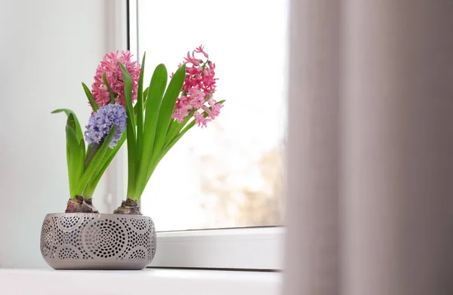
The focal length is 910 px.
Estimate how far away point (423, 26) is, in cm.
69.3
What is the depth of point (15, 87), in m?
1.545
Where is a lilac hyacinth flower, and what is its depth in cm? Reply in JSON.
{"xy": [106, 124], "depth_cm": 133.9}
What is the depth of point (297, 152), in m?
0.713
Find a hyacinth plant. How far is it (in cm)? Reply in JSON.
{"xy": [164, 115], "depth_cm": 137.8}
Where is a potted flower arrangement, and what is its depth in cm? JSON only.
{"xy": [145, 153], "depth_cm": 137.5}
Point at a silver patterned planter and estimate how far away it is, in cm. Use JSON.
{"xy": [97, 241], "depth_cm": 132.8}
